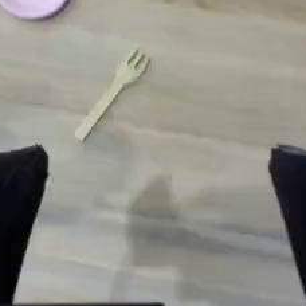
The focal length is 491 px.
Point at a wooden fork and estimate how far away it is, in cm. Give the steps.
Position in the image: (112, 96)
Edges: (76, 132), (145, 52)
Span in the image = sqrt((145 - 76)^2 + (132 - 52)^2) = 106 px
Actual span: about 10.9 cm
Depth = focal length * actual span / span in the image = 491 * 10.9 / 106 = 50.5 cm
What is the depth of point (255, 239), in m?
0.483
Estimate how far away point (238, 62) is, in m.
0.510
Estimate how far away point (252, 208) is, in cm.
48.7
